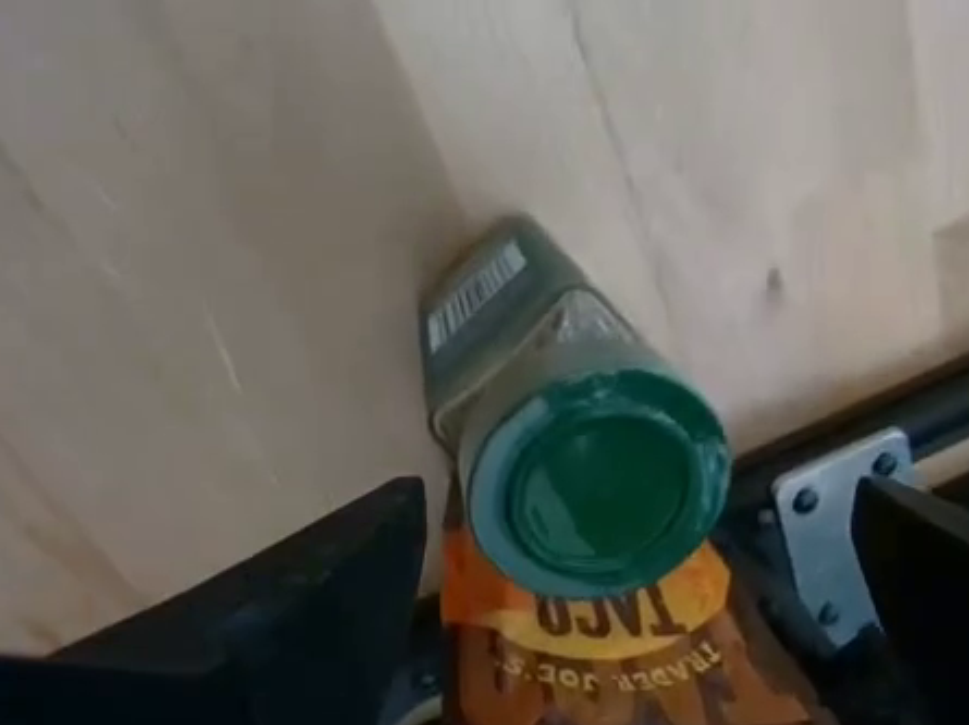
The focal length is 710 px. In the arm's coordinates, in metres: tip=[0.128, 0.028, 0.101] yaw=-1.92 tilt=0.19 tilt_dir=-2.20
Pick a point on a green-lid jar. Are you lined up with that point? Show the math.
Green-lid jar: pixel (584, 445)
Spot straight below the gripper: (634, 476)
Gap right in the picture ≈ -0.009 m
Gap up in the picture ≈ 0.006 m
Picture right, in the arm's axes = (cos(yaw), sin(yaw)) = (cos(-1.92), sin(-1.92)) = (-0.342, -0.940)
Picture up, in the arm's axes = (-sin(yaw), cos(yaw)) = (0.940, -0.342)
Move = gap right × picture right + gap up × picture up = -0.009 × (-0.342, -0.940) + 0.006 × (0.940, -0.342) = (0.009, 0.006) m
Goal = tip + move = (0.128, 0.028) + (0.009, 0.006) = (0.137, 0.034) m
Length of the move = √(0.009² + 0.006²) = 0.011 m
Lined up (within 0.02 m)? 0.011 < 0.02, so yes
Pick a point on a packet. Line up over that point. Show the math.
Packet: pixel (617, 652)
Spot straight below the gripper: (634, 476)
Gap right in the picture ≈ 0.001 m
Gap up in the picture ≈ -0.053 m
Picture right, in the arm's axes = (cos(yaw), sin(yaw)) = (cos(-1.92), sin(-1.92)) = (-0.342, -0.940)
Picture up, in the arm's axes = (-sin(yaw), cos(yaw)) = (0.940, -0.342)
Move = gap right × picture right + gap up × picture up = 0.001 × (-0.342, -0.940) + (-0.053) × (0.940, -0.342) = (-0.050, 0.017) m
Goal = tip + move = (0.128, 0.028) + (-0.050, 0.017) = (0.078, 0.045) m
Length of the move = √((-0.050)² + 0.017²) = 0.053 m
Already lined up (within 0.02 m)? 0.053 ≥ 0.02, so no
